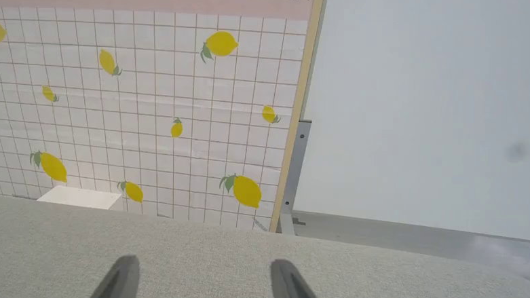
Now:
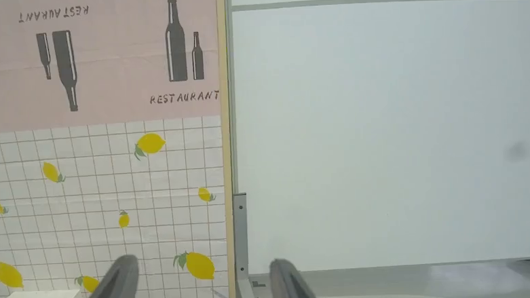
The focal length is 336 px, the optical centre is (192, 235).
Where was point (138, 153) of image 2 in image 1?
[205, 53]
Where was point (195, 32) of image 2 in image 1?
out of view
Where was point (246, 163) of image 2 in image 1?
[321, 86]
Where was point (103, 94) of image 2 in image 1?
out of view
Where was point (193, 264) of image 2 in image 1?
[239, 189]
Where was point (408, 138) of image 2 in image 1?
[516, 88]
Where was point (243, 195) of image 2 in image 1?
[308, 123]
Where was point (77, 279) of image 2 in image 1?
[120, 183]
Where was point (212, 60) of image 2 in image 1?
out of view
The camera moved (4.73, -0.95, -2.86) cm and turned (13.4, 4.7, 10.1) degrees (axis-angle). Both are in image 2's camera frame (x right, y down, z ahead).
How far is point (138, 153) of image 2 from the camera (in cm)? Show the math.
In image 1: (205, 53)
Lens distortion: small
With the camera's turn undone = (205, 53) rotated by (-13.4, -4.7, -10.1) degrees = (155, 147)
Disparity in x = 155 - 138 = 17 px
Pixels from centre = 155 - 192 = -37 px
Depth = (focal length * move right - pixels from centre * move ahead) / disparity = (336 * 4.73 - (-37) * (-2.86)) / 17 = (1589.28 - 105.82) / 17 = 1483.46 / 17 = 87.3 cm
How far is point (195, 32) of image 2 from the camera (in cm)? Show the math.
In image 1: out of view, so can't triangulate
Estimated depth ≈ 78.3 cm
